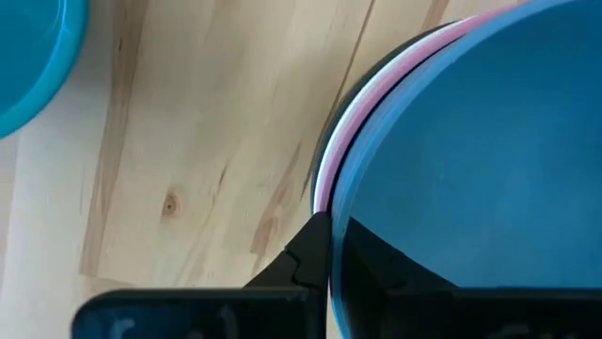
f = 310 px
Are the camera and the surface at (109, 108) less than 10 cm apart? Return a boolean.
False

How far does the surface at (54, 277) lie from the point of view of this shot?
Approx. 20.8 cm.

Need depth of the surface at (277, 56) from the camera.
Approx. 18.3 cm.

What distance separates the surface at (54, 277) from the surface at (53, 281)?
Approx. 0.3 cm.

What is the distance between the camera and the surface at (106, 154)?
Approx. 18.8 cm.

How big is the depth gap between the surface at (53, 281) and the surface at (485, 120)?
Approx. 8.9 cm.

